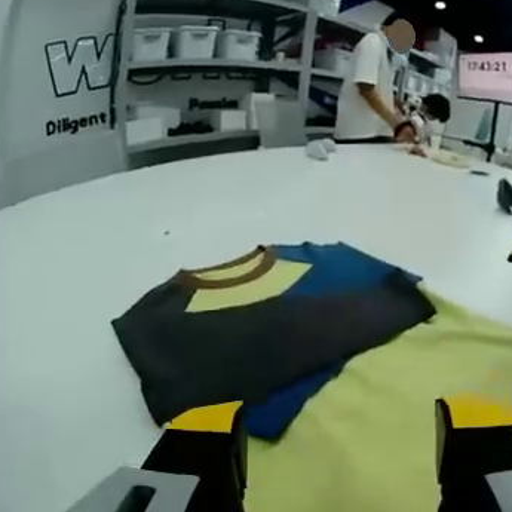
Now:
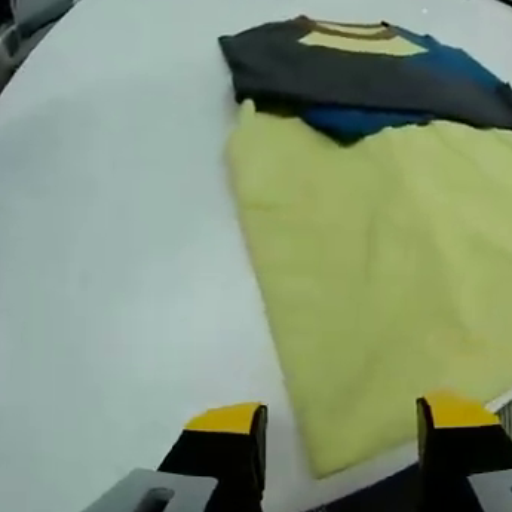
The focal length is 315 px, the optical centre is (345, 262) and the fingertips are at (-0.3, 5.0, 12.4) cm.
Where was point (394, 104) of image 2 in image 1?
[302, 369]
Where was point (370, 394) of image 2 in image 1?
out of view
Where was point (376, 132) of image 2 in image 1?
[298, 413]
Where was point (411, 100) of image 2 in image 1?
[316, 353]
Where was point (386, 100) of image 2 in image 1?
[293, 366]
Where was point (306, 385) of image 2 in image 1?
out of view
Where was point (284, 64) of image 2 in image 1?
[181, 355]
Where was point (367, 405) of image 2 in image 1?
out of view
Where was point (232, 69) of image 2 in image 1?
[136, 371]
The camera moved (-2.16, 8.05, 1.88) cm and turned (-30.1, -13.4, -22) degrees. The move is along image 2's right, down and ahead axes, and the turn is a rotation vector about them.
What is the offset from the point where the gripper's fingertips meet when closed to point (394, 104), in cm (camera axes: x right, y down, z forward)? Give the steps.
In image 1: (302, 369)
Lens distortion: too large to triangulate
Depth ≈ 24.2 cm
Right of the camera ≈ 4.2 cm
Down from the camera ≈ -13.4 cm
Offset = (right, down, depth) - fingertips = (4.2, -13.4, 24.2) - (-0.3, 5.0, 12.4) = (4.5, -18.4, 11.8) cm
Between the fingers? no
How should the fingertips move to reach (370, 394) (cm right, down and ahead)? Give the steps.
In image 1: out of view, so can't triangulate
Depth ≈ 14.4 cm
Right of the camera ≈ 1.2 cm
Down from the camera ≈ 6.4 cm
Offset = (right, down, depth) - fingertips = (1.2, 6.4, 14.4) - (-0.3, 5.0, 12.4) = (1.5, 1.4, 2.0) cm
Between the fingers? no
